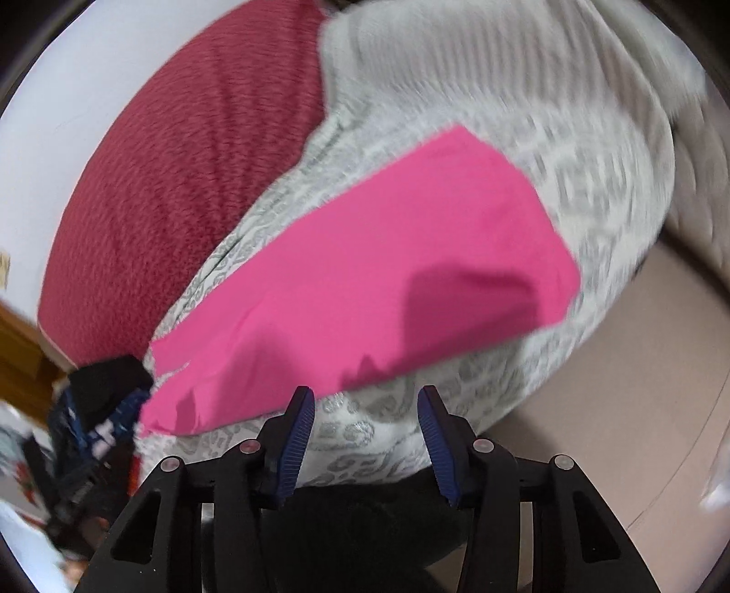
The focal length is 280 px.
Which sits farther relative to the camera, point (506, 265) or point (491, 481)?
point (506, 265)

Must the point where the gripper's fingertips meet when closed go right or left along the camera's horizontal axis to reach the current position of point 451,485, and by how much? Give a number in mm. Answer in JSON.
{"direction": "right", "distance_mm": 24}

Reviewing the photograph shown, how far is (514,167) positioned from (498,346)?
0.166 m

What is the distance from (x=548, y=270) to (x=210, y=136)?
0.661 m

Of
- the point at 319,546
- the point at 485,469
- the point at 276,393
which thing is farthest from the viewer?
the point at 276,393

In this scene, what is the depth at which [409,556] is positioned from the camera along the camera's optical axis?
0.607ft

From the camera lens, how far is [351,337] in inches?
9.34

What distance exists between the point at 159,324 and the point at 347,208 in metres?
0.702

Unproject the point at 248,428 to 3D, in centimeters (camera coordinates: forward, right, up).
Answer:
(26.6, -12.5, -11.9)

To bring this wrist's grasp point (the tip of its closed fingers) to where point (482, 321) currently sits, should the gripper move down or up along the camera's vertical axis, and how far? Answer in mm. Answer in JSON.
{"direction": "up", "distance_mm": 33}

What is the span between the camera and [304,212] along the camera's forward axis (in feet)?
1.501

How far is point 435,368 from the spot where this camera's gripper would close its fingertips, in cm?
9.1

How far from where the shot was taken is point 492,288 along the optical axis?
0.610ft

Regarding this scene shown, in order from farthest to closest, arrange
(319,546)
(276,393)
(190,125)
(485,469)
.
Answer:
(190,125), (276,393), (319,546), (485,469)

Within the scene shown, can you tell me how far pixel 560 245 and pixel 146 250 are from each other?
82.1 centimetres

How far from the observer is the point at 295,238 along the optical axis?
0.434 m

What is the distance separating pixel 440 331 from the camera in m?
0.197

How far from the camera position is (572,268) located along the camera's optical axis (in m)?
0.161

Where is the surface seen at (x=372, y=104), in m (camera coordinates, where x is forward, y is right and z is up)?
(0.459, 0.014, 0.439)

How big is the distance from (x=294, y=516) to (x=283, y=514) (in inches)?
0.43

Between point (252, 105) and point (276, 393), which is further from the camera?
point (252, 105)

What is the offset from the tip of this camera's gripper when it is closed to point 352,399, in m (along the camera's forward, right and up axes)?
(0.085, -0.011, -0.028)

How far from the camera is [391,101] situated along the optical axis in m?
0.425

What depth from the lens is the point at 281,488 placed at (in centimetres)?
7.1

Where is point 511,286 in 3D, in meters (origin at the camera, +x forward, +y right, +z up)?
(0.179, 0.103, 0.022)

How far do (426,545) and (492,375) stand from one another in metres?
0.177

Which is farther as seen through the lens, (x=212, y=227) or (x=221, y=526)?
(x=212, y=227)
